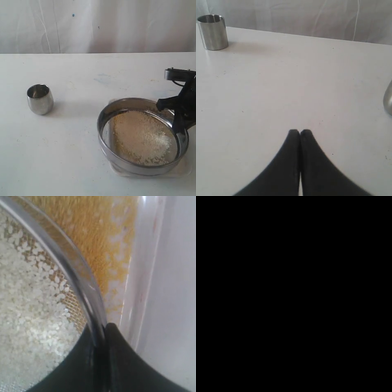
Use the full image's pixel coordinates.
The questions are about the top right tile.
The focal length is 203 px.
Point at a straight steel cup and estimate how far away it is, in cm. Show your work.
Pixel: (213, 31)
Opposite edges: (210, 14), (215, 50)
Size in pixels = sqrt((215 - 210)^2 + (50 - 14)^2) = 36 px
Physical size ≈ 10.9 cm
Distance = focal length * physical size / size in pixels = 203 * 10.9 / 36 = 61.5 cm
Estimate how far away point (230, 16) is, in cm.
83.4
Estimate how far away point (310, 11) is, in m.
0.764
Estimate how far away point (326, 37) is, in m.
0.807
